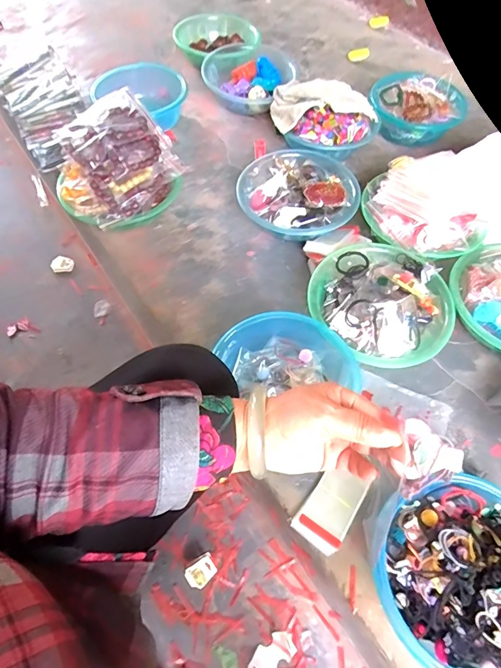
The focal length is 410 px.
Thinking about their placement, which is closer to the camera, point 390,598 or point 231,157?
point 390,598

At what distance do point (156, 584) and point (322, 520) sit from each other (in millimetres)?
324

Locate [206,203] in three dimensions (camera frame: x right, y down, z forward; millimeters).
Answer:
(-95, -280, 885)

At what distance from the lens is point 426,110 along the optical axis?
0.960 meters

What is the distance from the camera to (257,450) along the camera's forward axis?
0.324 meters

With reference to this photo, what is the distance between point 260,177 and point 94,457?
68.8 cm

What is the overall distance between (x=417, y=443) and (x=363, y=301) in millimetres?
391

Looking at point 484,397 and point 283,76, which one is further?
point 283,76

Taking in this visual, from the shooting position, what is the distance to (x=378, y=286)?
707 millimetres

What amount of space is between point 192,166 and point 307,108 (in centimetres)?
27.5

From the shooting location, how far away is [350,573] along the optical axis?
545 mm

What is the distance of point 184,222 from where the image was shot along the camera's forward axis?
33.49 inches

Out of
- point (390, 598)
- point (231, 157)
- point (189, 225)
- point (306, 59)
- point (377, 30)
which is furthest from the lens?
point (377, 30)

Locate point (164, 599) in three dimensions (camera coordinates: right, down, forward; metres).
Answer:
(-0.140, 0.434, 0.676)

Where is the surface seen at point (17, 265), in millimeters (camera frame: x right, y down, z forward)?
(-578, -170, 1023)

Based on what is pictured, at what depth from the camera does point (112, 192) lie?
29.35 inches

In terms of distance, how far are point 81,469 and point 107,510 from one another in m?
0.043

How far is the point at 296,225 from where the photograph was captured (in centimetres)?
77.7

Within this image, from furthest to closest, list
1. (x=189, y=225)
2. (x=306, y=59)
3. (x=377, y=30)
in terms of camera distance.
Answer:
(x=377, y=30)
(x=306, y=59)
(x=189, y=225)

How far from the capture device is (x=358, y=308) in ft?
2.228

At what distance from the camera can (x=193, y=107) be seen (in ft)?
3.406

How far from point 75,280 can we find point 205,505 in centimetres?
61.3
